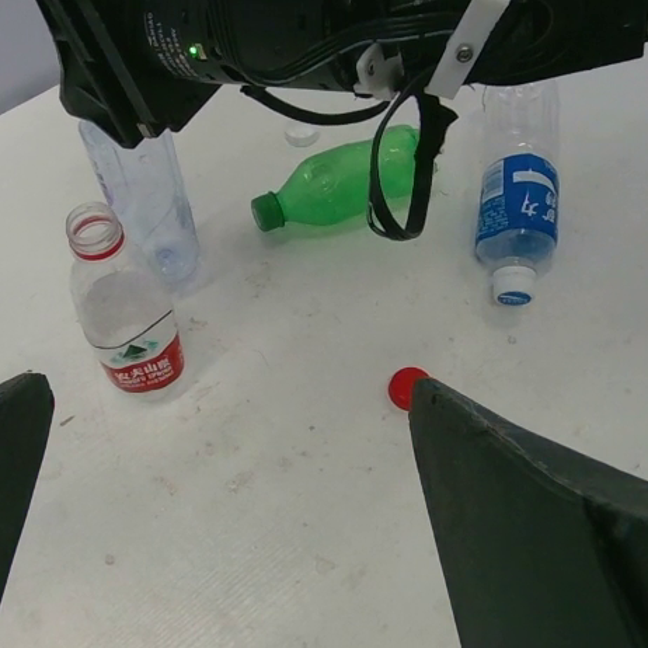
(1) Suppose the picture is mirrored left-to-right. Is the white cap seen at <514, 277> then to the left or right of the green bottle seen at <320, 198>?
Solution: Left.
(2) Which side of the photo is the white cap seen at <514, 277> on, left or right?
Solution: Right.
